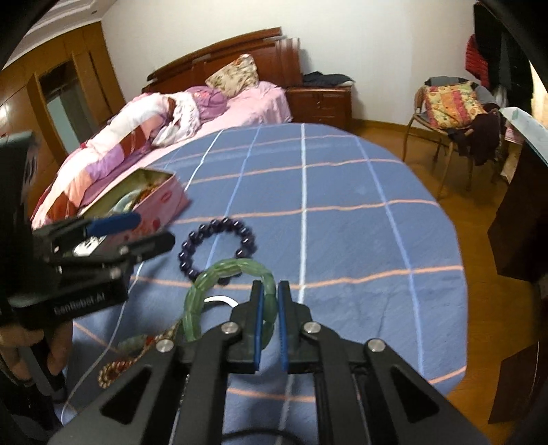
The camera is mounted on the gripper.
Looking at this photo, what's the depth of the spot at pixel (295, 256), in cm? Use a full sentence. Looking through the camera, the spot at pixel (295, 256) is about 18.8 centimeters away.
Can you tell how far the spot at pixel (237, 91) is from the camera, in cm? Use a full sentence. From the lens, the spot at pixel (237, 91) is about 140.8 centimeters away.
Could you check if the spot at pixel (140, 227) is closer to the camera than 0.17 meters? no
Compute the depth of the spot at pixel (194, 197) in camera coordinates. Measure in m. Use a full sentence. The range from the camera to the spot at pixel (194, 197) is 0.292 meters.
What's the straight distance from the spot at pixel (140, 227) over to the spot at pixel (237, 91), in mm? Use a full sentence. The distance from the spot at pixel (140, 227) to the spot at pixel (237, 91) is 1650 millimeters.
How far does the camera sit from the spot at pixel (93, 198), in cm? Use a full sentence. In this image, the depth of the spot at pixel (93, 198) is roughly 78.1 centimeters.
